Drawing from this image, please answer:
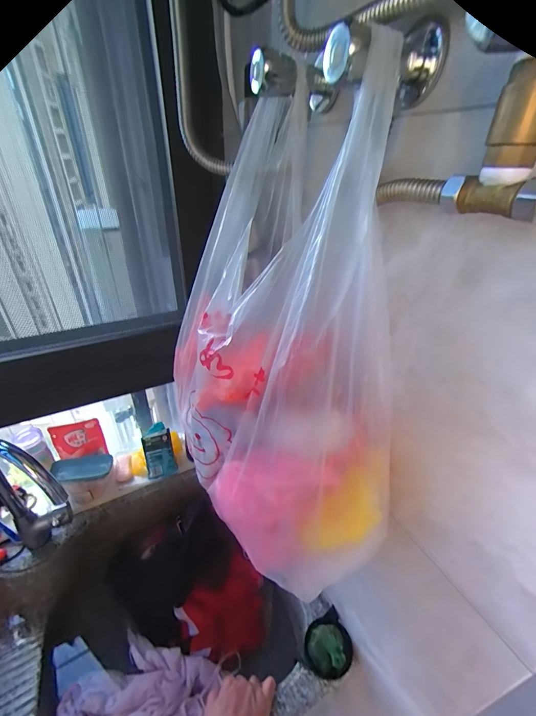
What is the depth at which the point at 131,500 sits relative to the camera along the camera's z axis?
2.692 ft

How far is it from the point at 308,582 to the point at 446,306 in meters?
0.285

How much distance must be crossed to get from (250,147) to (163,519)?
848 mm

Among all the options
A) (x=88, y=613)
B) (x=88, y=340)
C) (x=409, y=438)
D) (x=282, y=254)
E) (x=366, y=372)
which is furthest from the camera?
(x=88, y=613)

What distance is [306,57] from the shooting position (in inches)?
11.42

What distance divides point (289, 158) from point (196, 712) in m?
0.909

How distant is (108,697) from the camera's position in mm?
601

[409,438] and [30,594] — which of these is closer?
[409,438]

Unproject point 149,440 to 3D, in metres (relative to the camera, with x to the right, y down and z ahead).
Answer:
(-0.317, 0.220, 0.855)

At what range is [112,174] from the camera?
0.427 meters

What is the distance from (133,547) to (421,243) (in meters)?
0.927

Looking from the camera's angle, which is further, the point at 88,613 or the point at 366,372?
the point at 88,613

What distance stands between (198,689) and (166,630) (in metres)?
0.187

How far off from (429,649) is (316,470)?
31.2 centimetres

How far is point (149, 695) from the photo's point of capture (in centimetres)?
60.5

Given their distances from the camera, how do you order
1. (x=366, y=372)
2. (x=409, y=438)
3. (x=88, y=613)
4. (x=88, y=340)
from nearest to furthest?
(x=366, y=372) < (x=409, y=438) < (x=88, y=340) < (x=88, y=613)

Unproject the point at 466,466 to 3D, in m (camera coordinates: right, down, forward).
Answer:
(0.173, 0.095, 0.278)

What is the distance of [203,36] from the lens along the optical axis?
0.367 meters

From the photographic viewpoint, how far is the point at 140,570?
2.658 ft

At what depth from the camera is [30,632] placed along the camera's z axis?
0.657m

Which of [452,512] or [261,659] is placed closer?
[452,512]

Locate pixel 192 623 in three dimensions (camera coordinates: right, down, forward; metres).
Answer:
(-0.164, 0.573, 0.691)

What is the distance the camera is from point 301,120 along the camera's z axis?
315 mm
